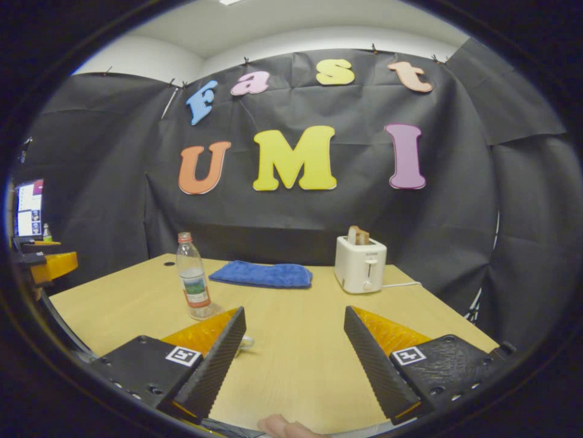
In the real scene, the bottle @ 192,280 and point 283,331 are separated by 0.233 metres, point to point.
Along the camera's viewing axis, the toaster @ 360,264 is 0.532 metres out.
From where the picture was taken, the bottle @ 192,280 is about 0.364 metres away.
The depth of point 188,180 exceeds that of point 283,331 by 0.522 metres.
